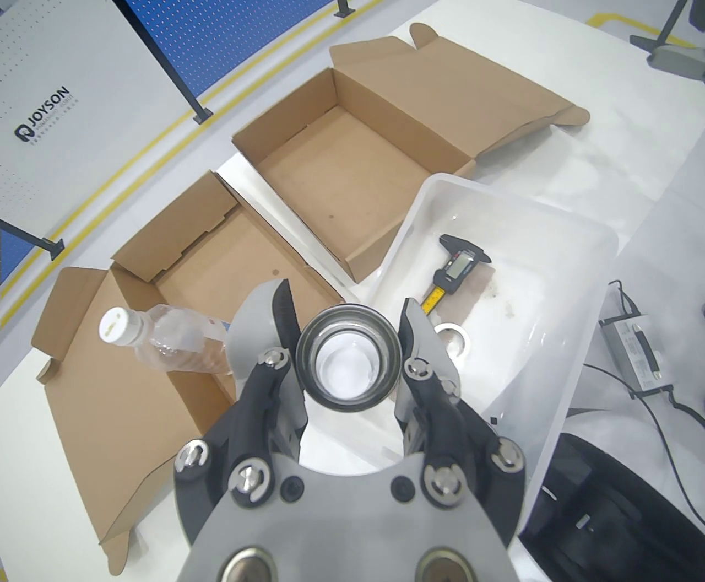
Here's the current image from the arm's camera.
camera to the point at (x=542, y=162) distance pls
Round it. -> 0.38m.
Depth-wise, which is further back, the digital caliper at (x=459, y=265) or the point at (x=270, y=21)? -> The point at (x=270, y=21).
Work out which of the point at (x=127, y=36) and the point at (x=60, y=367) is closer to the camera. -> The point at (x=60, y=367).
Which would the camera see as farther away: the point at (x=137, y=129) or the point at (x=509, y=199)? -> The point at (x=137, y=129).
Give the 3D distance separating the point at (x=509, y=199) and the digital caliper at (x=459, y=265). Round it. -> 0.09m.
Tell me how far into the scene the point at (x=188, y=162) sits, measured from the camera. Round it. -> 1.79m.
